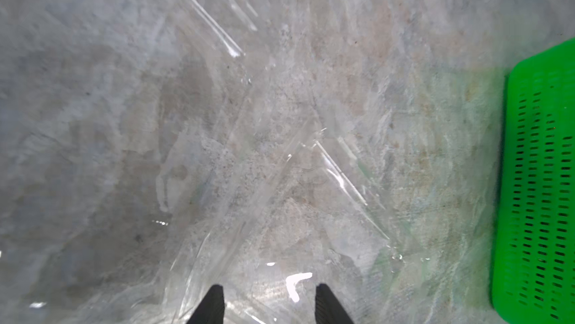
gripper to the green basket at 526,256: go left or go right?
right
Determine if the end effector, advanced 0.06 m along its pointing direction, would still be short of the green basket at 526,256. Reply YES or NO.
YES
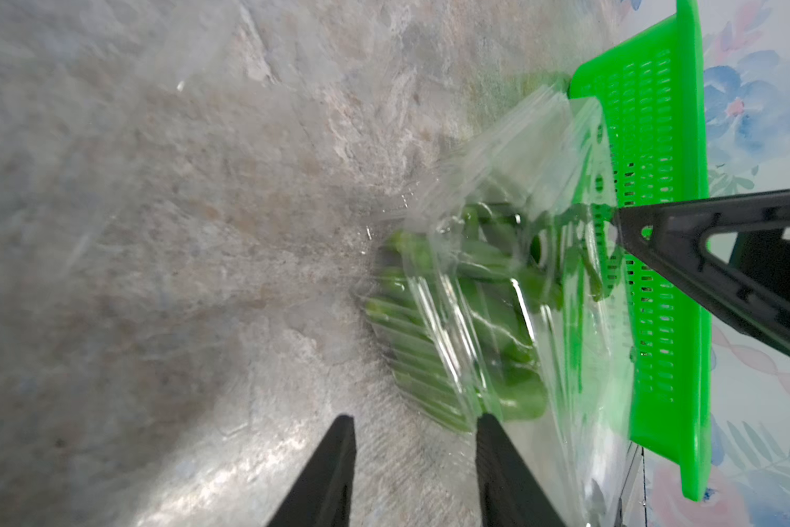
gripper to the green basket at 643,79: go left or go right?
right
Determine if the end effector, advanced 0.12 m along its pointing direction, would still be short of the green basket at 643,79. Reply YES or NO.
YES
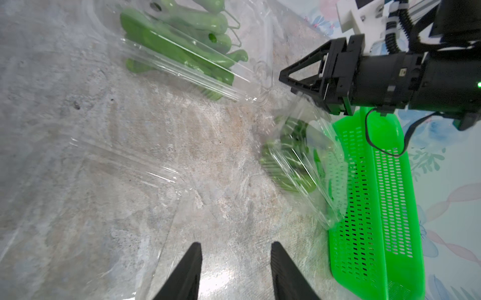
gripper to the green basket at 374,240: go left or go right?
right
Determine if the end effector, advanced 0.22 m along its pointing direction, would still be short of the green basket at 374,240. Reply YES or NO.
NO
